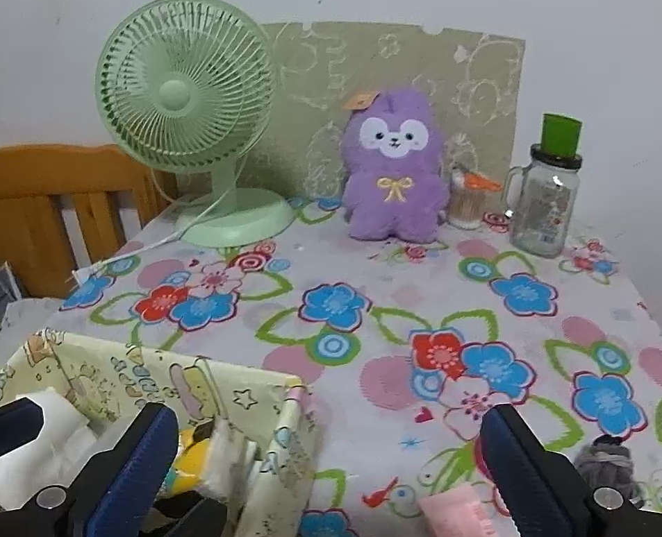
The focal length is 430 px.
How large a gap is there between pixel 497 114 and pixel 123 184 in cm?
63.5

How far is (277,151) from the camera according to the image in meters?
0.675

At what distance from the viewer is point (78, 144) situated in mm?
699

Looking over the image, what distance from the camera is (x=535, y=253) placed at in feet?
1.747

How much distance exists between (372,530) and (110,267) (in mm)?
462

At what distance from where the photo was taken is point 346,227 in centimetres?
60.0

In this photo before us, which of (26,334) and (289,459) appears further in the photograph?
(26,334)

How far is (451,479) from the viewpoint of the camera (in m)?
0.263

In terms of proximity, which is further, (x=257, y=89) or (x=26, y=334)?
(x=26, y=334)

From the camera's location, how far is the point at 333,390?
0.339m

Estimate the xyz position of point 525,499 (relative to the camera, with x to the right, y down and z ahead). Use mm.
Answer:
(45, 52, 80)

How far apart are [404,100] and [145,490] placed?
59.1 centimetres

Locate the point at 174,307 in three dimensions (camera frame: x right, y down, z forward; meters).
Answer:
(-0.169, 0.041, 0.441)

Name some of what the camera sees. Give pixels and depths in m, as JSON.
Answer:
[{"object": "cream cartoon-print box", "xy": [261, 512], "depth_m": 0.154}, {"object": "purple plush", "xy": [391, 164], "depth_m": 0.537}, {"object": "grey rolled sock", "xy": [609, 463], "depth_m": 0.223}]

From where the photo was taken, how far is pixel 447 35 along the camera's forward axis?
0.542 m

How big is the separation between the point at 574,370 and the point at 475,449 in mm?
145

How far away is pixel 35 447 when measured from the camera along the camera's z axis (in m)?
0.199

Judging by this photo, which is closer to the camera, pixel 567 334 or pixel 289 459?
pixel 289 459
